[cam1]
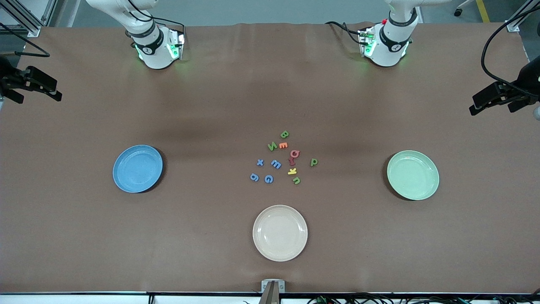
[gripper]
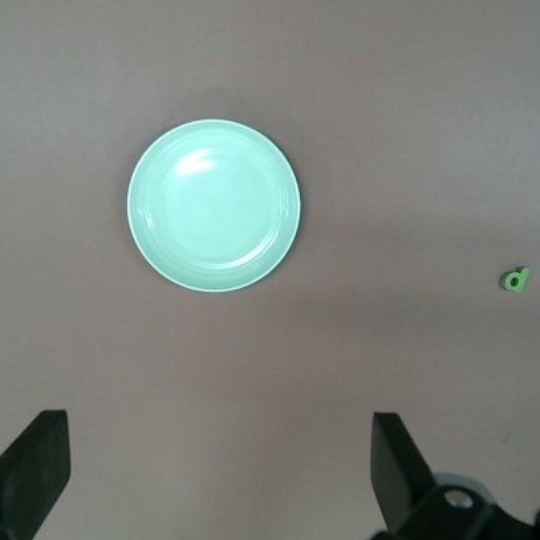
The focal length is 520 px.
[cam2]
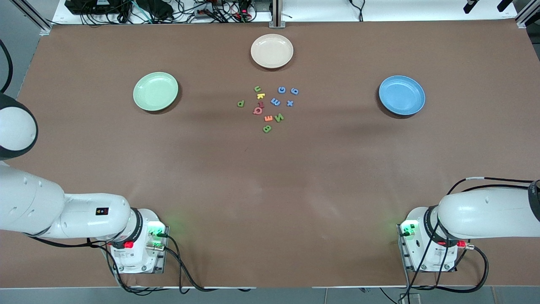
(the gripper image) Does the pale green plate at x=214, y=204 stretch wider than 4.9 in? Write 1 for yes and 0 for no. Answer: 1
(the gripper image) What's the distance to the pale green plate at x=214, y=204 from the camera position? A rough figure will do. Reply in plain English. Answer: The distance between the camera and the pale green plate at x=214, y=204 comes out to 24 in.
